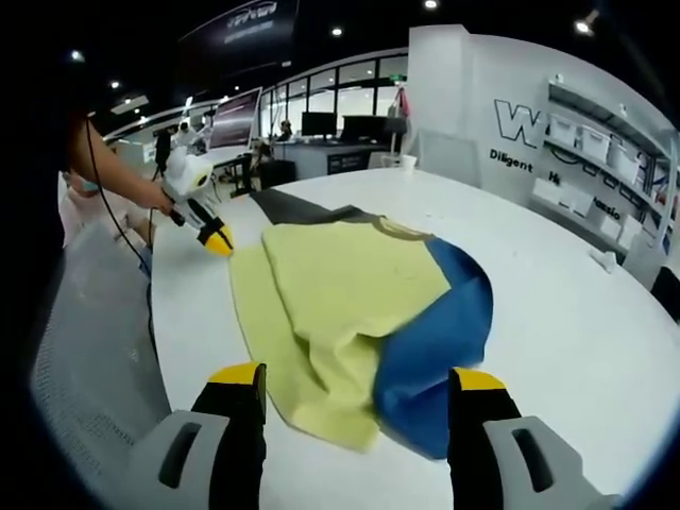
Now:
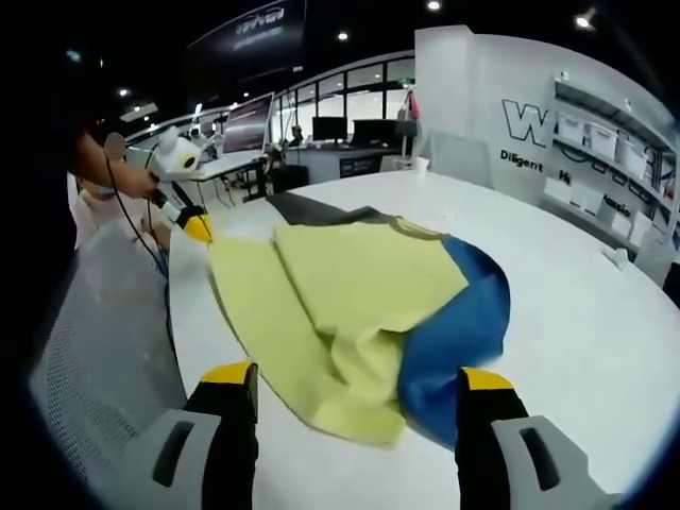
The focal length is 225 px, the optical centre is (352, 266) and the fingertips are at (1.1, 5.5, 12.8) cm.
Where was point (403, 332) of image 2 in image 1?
[381, 336]
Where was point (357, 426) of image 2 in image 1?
[334, 429]
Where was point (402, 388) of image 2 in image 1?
[377, 394]
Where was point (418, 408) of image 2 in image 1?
[392, 415]
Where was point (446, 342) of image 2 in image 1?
[425, 347]
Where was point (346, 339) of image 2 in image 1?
[323, 344]
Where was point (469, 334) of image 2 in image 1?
[449, 339]
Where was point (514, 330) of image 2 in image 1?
[497, 335]
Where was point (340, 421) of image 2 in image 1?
[317, 425]
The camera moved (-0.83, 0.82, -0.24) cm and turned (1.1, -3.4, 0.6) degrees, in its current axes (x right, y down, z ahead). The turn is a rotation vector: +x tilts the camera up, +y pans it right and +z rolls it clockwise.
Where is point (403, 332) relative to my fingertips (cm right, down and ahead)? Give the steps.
In image 1: (381, 336)
Lens distortion: small
Corrected for the turn = (381, 336) rotated by (-1.1, 3.4, -0.6) degrees = (396, 341)
Shift in y = 341 - 332 = 9 px, too small to triangulate
Depth by eye ≈ 22.2 cm
Right of the camera ≈ 5.3 cm
Down from the camera ≈ 6.8 cm
Offset = (right, down, depth) - fingertips = (5.3, 6.8, 22.2) - (1.1, 5.5, 12.8) = (4.2, 1.3, 9.4) cm
Would closing now pinch that exact spot? no
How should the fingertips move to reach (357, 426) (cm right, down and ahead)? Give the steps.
In image 1: (334, 429)
Lens distortion: too large to triangulate
Depth by eye ≈ 14.4 cm
Right of the camera ≈ 0.4 cm
Down from the camera ≈ 12.6 cm
Offset = (right, down, depth) - fingertips = (0.4, 12.6, 14.4) - (1.1, 5.5, 12.8) = (-0.7, 7.1, 1.6) cm
Would closing now pinch that exact spot? no
